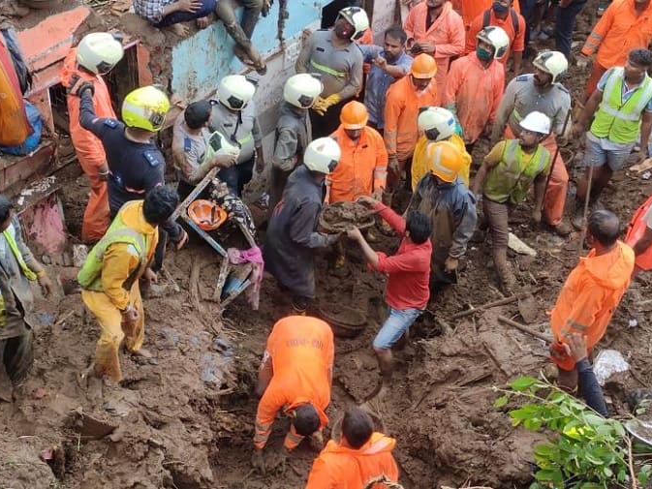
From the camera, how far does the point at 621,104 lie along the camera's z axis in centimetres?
820

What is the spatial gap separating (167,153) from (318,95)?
68.4 inches

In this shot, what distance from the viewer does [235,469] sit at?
6.31 meters

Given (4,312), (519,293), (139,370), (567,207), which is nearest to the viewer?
(4,312)

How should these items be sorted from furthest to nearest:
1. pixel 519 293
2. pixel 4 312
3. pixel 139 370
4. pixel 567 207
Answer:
pixel 567 207 → pixel 519 293 → pixel 139 370 → pixel 4 312

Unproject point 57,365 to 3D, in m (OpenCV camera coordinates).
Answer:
(-1.95, 0.88, 5.80)

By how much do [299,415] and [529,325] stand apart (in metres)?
2.60

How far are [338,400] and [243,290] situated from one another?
4.39ft

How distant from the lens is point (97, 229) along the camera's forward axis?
718 centimetres

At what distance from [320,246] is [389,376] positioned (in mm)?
1398

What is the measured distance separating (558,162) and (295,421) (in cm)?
433

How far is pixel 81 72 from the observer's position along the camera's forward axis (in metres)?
6.56

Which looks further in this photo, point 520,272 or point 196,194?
point 520,272

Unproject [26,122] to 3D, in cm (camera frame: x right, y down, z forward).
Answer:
(-247, -101, 658)

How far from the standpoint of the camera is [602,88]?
850 cm

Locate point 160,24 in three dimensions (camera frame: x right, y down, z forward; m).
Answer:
(-1.58, -2.10, 7.64)

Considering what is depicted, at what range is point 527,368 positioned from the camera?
6.49 meters

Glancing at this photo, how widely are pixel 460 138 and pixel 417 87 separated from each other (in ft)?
2.36

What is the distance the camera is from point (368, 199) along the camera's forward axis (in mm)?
7367

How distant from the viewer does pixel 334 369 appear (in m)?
7.54

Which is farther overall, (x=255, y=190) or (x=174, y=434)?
(x=255, y=190)

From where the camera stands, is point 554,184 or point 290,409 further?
point 554,184

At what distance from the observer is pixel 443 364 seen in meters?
6.94
